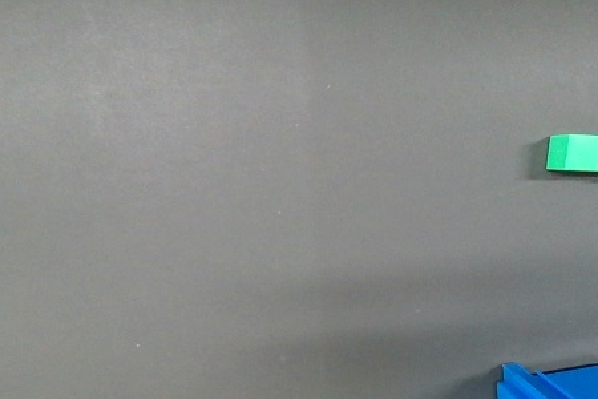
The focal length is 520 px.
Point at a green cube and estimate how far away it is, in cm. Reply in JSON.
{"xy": [574, 152], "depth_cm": 49.8}
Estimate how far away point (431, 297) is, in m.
0.56
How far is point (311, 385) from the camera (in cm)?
57.7
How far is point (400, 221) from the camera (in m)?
0.55
